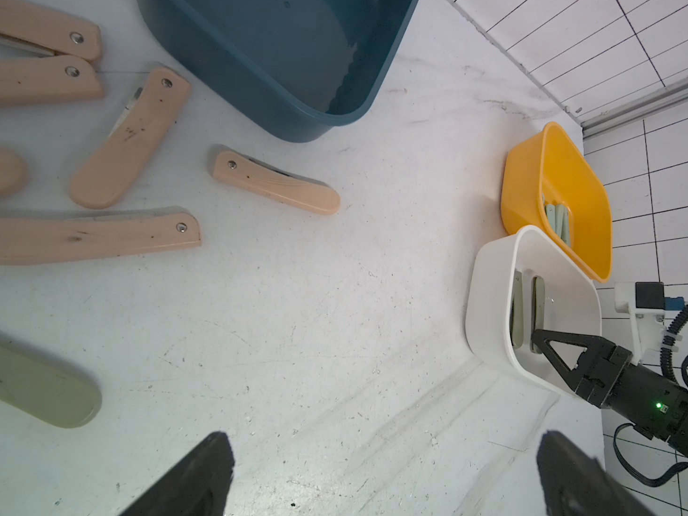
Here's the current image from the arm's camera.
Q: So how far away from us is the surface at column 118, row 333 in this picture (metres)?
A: About 0.200 metres.
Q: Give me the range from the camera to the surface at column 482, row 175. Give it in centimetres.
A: 41.6 centimetres.
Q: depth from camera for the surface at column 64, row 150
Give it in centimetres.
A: Maybe 19.8 centimetres.
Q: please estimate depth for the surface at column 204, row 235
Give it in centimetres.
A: 22.9 centimetres or so.
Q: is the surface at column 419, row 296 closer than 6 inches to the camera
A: no
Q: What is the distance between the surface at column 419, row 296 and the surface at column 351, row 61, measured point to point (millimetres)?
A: My estimate is 226 millimetres.
